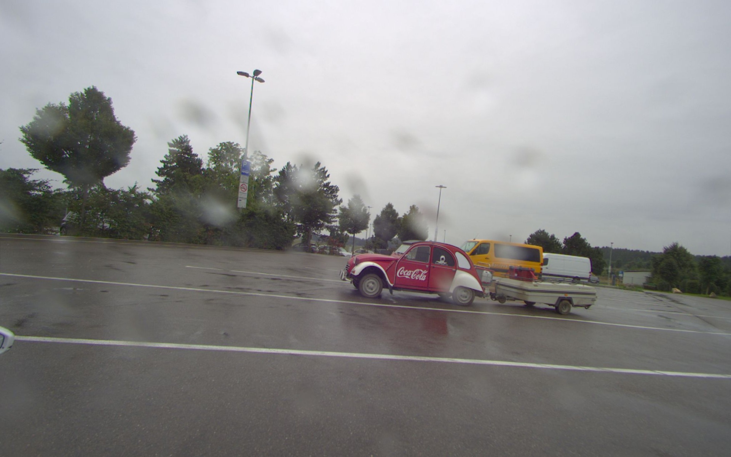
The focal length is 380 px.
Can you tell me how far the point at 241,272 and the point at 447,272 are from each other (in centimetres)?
585

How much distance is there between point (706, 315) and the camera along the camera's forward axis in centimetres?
1471

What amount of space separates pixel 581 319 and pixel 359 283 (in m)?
5.76

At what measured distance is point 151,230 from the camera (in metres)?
18.4

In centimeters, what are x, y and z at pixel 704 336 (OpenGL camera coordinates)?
(843, -235, -937)

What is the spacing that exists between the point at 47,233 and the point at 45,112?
15.8ft

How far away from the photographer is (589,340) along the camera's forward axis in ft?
23.3

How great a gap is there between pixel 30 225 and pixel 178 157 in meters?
40.5

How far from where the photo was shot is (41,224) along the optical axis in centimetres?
1494

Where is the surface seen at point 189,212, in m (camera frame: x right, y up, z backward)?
(-9.44, 1.34, -19.93)

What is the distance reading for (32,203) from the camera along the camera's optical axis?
14.5 meters

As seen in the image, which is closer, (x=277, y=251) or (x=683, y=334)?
(x=683, y=334)

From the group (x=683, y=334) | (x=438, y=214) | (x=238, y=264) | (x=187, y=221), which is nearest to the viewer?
(x=683, y=334)

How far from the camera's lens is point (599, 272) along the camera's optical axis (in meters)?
77.4

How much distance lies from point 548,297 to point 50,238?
55.1ft

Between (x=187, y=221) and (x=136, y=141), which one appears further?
(x=187, y=221)

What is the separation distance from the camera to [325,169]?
2104 inches

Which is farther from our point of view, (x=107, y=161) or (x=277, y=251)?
(x=277, y=251)

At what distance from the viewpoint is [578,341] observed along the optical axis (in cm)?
680

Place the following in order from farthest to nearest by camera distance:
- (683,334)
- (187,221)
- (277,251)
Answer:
(277,251) → (187,221) → (683,334)

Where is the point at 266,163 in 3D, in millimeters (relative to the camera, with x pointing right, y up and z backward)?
(-15998, 11511, -59577)

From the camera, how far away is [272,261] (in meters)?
15.4

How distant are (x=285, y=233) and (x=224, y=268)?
46.9 feet
